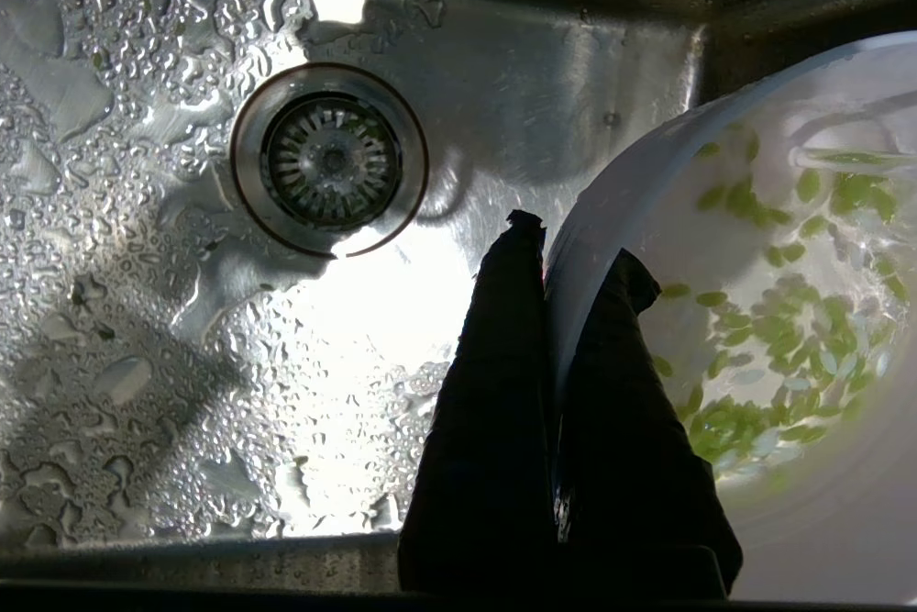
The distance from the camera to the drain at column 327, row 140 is 37.8 cm.
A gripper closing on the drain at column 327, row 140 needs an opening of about 12.0 cm.
